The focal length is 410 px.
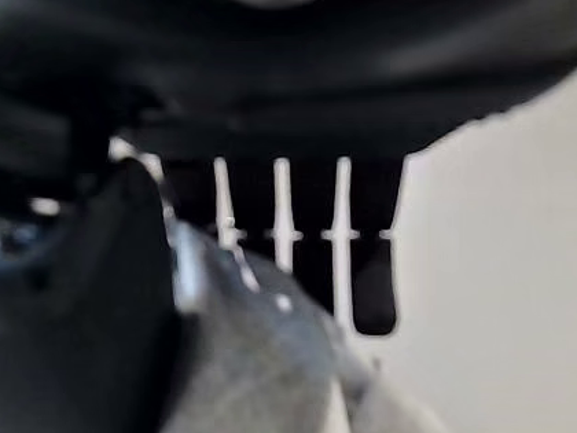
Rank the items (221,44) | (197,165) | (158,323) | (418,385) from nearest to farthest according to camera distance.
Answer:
(221,44) < (158,323) < (197,165) < (418,385)

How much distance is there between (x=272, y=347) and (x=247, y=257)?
0.091ft

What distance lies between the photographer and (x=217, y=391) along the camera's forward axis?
0.081 meters

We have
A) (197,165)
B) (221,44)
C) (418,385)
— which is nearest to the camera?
(221,44)

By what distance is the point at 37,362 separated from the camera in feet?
0.204

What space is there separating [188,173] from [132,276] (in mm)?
54

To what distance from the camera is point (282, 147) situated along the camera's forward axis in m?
0.076

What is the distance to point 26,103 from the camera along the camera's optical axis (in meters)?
0.058

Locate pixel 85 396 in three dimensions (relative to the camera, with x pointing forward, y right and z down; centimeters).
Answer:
(6.8, -3.4, 3.0)

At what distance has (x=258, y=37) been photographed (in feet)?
0.170

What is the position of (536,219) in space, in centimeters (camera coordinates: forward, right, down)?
(45.9, 27.9, 0.4)

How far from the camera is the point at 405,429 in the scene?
105 mm

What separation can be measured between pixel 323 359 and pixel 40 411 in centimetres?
5.2

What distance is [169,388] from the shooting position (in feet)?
0.271

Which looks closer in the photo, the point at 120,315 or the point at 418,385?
the point at 120,315

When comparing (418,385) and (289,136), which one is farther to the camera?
(418,385)

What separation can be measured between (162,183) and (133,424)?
6.3 centimetres

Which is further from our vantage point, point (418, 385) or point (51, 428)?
point (418, 385)

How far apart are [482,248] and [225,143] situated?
0.460 metres

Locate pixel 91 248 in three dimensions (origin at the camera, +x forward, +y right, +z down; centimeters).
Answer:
(6.3, -2.9, 0.5)

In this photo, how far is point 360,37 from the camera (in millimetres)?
52

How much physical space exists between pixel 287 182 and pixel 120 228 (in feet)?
0.182

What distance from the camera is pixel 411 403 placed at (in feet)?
0.359
